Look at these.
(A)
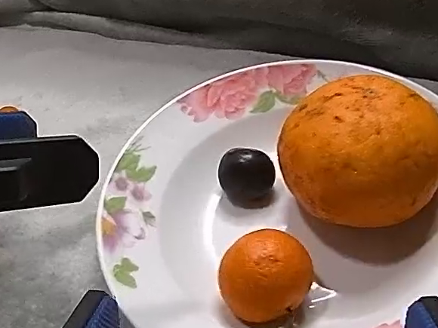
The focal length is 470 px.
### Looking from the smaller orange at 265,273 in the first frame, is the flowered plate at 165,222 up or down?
up

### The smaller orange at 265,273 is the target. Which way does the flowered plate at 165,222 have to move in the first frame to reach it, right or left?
right

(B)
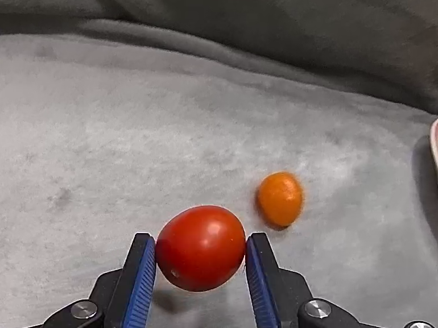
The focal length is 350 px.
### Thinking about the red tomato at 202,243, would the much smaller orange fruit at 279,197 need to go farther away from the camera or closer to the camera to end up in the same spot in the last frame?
closer

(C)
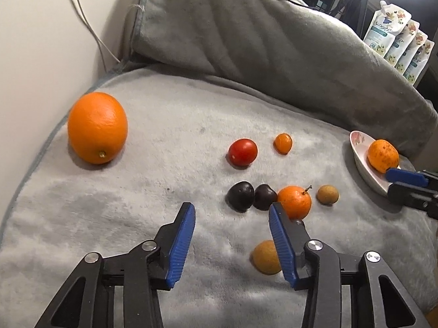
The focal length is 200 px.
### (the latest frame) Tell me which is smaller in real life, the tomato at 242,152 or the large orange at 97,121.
tomato

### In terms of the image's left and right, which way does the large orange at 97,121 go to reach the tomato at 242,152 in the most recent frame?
right

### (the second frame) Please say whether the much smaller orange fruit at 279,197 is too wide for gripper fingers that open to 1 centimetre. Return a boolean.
true

